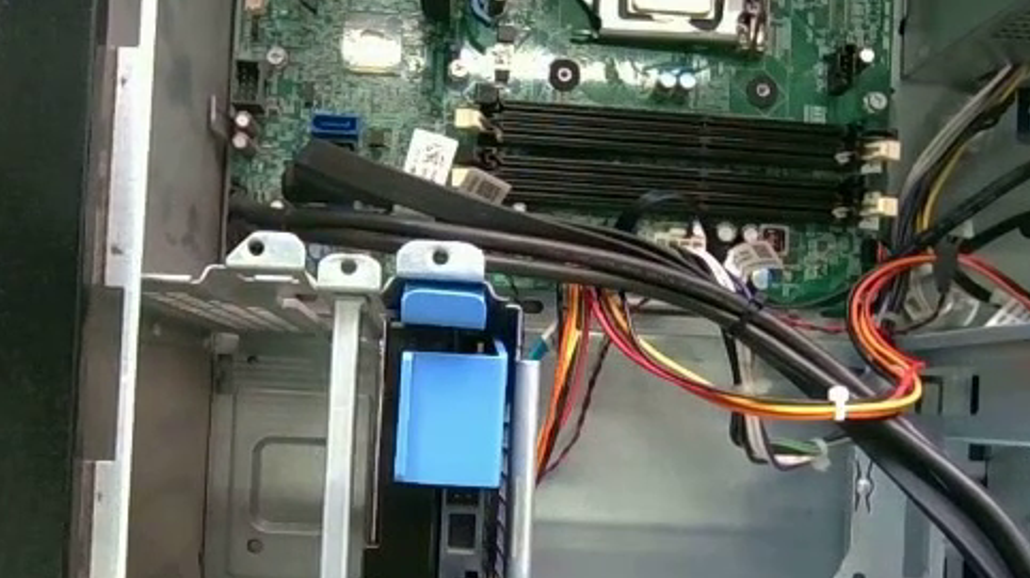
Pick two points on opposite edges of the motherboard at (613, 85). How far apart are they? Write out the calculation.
True span: about 24.3 cm
Opposite edges: (238, 78), (890, 91)
Span in pixels = sqrt((890 - 238)^2 + (91 - 78)^2) = 652 px
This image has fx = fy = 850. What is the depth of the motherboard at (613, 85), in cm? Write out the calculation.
Depth = focal length * true span / span in pixels = 850 * 24.3 / 652 = 31.7 cm
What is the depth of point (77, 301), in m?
0.15
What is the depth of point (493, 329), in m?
0.18
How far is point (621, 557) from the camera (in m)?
0.33
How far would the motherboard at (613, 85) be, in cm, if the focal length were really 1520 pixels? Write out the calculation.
Depth = focal length * true span / span in pixels = 1520 * 24.3 / 652 = 56.7 cm
